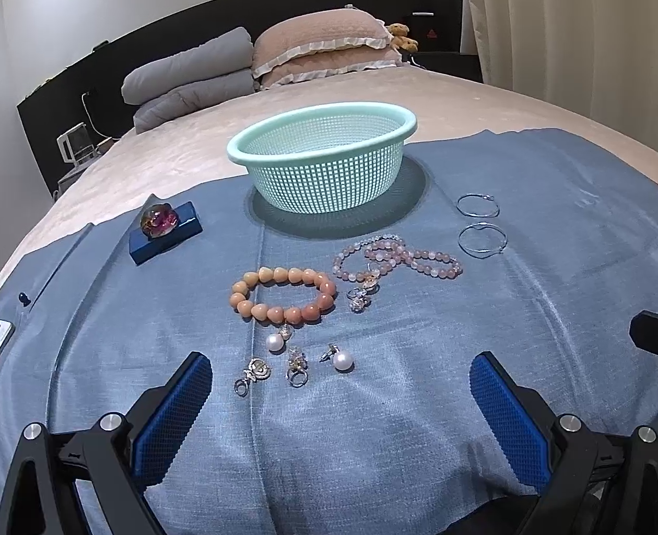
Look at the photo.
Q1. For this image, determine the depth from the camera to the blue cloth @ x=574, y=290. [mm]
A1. 191 mm

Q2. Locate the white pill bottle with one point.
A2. not in this picture

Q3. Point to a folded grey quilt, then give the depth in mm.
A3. x=187, y=77, 1133 mm

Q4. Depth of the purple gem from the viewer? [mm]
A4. 315 mm

